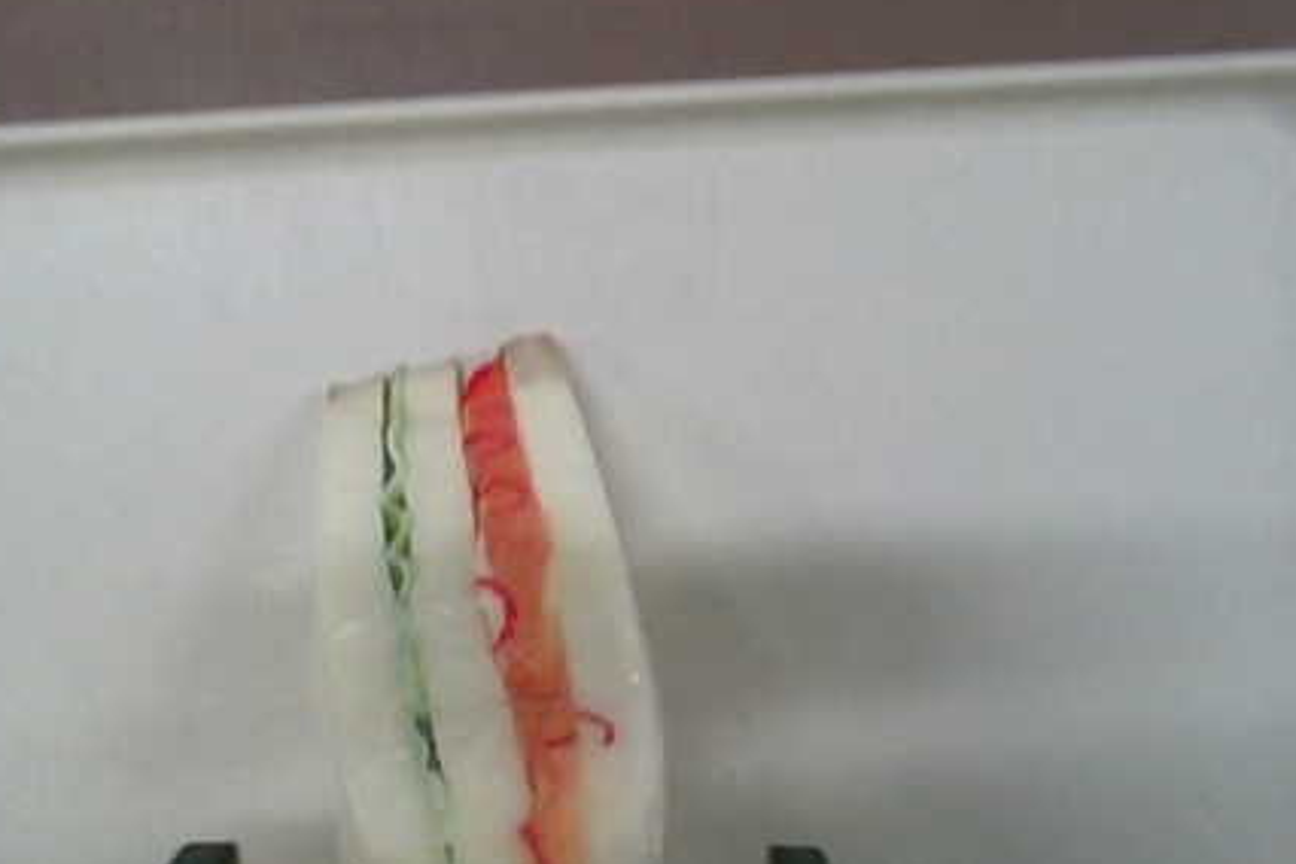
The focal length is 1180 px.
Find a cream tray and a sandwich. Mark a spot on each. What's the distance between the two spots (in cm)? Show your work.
Cream tray: at (1078, 524), depth ≈ 24.8 cm
Sandwich: at (497, 771), depth ≈ 17.9 cm
Gap in the image plane ≈ 12.2 cm
Depth gap = 24.8 - 17.9 = 6.9 cm
Distance = √(gap in the image plane² + depth gap²) = √(12.2² + 6.9²) = 14.0 cm
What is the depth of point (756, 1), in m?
0.234
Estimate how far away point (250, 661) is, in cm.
23.8
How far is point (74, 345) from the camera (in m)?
0.230
